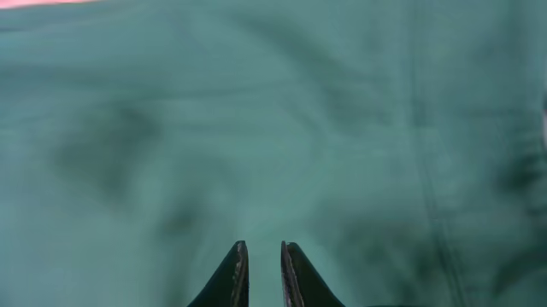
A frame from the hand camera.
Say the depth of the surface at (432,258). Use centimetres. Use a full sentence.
From where the picture was taken, the surface at (432,258) is about 14.0 centimetres away.
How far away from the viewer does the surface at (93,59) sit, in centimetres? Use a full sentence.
From the viewpoint of this photo, the surface at (93,59) is 15.3 centimetres away.
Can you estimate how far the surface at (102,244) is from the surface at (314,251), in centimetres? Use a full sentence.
The segment joining the surface at (314,251) and the surface at (102,244) has a length of 11.6 centimetres.
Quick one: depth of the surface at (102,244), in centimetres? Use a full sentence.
The range from the camera to the surface at (102,244) is 15.2 centimetres.
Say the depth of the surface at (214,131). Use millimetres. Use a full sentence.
Looking through the camera, the surface at (214,131) is about 148 millimetres away.
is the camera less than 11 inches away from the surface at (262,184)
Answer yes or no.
yes
